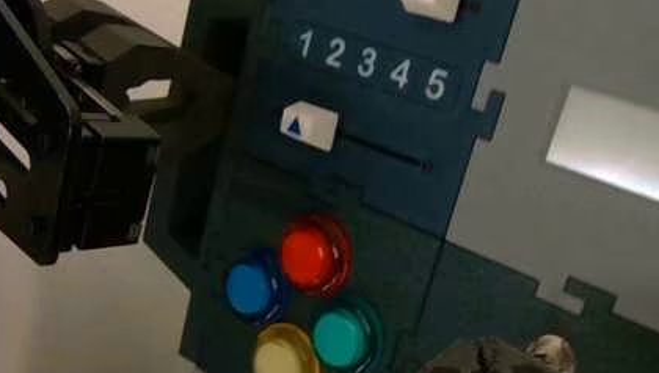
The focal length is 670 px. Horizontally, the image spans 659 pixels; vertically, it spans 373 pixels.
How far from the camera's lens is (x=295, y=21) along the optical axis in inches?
10.56

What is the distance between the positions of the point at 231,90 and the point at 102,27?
0.172 ft

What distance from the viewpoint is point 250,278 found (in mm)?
271

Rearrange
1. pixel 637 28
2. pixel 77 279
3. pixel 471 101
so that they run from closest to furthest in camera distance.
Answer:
pixel 637 28
pixel 471 101
pixel 77 279

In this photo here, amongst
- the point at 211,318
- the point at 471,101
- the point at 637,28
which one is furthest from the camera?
the point at 211,318

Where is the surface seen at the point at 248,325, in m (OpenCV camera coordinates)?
(-0.032, 0.058, 0.281)

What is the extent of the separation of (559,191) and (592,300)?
0.117ft

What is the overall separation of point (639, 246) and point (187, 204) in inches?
7.85

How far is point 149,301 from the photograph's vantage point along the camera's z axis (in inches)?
18.02

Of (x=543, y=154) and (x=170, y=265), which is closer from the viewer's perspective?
(x=543, y=154)

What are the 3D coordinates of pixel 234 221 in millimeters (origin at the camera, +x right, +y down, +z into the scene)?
(-38, 15, 288)

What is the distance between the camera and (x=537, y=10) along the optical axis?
208 mm

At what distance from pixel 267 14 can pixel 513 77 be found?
109 mm

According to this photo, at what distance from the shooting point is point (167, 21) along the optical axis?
17.68 inches

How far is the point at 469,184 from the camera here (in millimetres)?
222

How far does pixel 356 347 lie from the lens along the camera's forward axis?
9.40 inches

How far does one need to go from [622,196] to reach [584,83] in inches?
1.45

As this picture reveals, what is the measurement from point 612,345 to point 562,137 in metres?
0.067

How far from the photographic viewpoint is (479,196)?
22.0cm

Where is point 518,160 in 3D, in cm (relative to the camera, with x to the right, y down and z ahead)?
(6.2, -0.8, 21.1)

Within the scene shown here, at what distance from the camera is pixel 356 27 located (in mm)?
250

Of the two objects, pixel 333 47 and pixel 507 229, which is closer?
pixel 507 229
